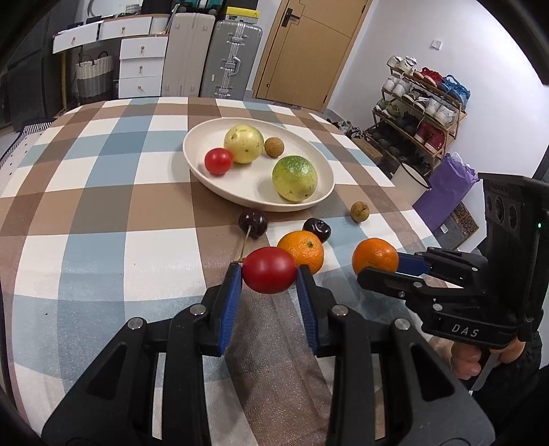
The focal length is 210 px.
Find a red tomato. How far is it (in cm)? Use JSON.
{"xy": [269, 271], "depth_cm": 11.4}
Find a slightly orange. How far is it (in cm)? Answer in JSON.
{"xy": [302, 245], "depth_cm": 16.2}
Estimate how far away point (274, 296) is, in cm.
16.1
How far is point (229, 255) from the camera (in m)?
0.176
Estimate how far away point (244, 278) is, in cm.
11.9
